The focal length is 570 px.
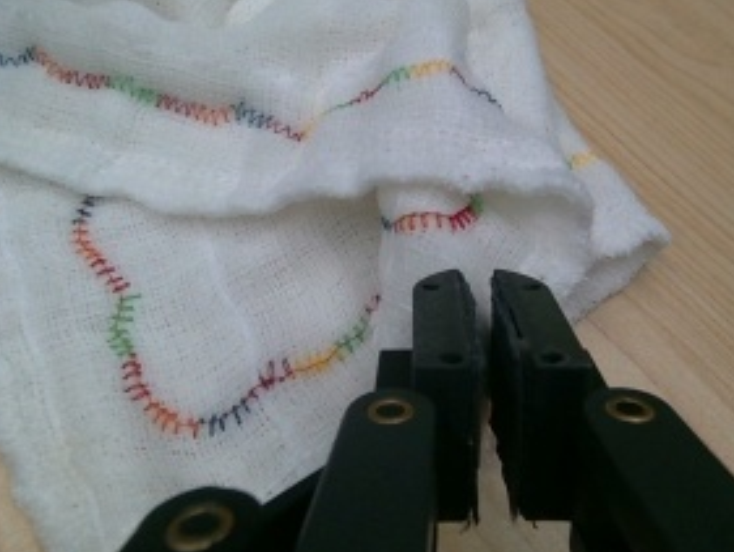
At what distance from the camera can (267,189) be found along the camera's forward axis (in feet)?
0.400

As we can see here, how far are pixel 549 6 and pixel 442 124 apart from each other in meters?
0.108

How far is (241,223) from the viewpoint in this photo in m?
0.124

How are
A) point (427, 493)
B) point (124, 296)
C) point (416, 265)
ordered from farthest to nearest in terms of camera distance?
1. point (124, 296)
2. point (416, 265)
3. point (427, 493)

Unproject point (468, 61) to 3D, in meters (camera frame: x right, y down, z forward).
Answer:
(0.028, -0.058, 0.152)

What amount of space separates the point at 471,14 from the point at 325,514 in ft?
0.489

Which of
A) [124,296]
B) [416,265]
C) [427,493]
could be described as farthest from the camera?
[124,296]

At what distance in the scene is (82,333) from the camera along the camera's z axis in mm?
130

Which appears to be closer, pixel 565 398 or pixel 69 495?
pixel 565 398

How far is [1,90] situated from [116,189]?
0.146 feet

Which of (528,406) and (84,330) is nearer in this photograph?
(528,406)

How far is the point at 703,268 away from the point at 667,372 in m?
0.034

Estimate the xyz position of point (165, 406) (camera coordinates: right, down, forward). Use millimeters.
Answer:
(-41, 27, 123)

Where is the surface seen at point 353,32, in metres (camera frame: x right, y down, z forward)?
(-0.003, -0.066, 0.156)

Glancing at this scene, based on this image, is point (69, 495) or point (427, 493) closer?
point (427, 493)

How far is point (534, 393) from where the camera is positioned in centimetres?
7.1

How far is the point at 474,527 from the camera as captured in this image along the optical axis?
0.113 m

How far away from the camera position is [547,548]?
112mm

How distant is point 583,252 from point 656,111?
91mm

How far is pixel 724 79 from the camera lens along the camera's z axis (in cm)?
17.7

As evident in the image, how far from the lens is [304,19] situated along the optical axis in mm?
155

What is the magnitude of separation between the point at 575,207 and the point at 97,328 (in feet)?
0.340

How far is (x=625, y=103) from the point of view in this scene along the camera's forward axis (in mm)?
170
